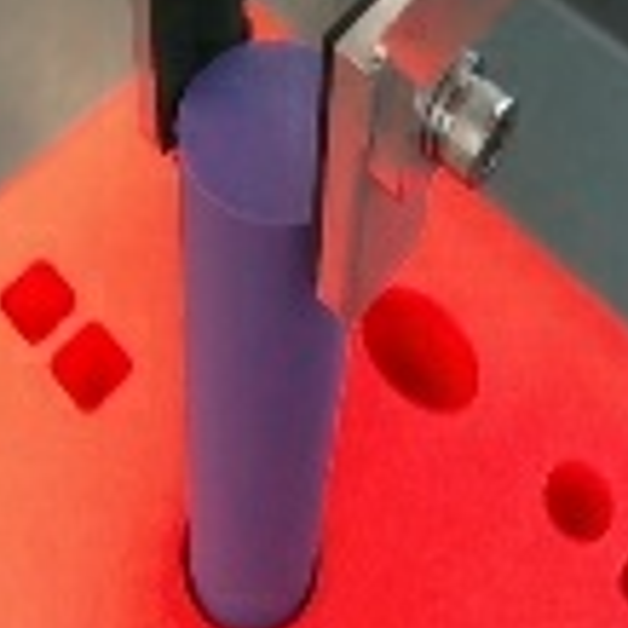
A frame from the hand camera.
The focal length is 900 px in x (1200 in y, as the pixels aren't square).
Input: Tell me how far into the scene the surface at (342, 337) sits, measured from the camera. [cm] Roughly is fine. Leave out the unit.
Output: 16
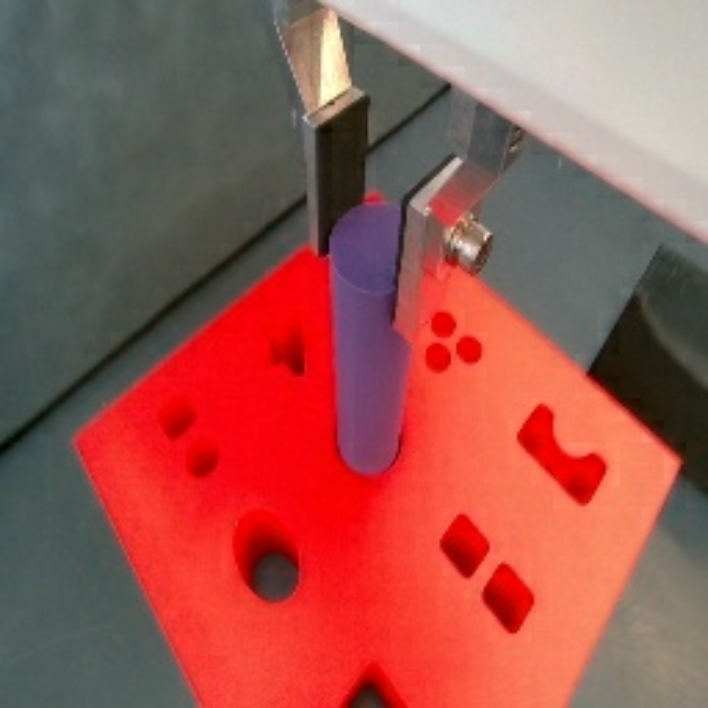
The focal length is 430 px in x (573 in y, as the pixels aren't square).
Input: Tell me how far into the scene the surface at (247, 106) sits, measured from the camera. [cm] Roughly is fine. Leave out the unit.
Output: 35
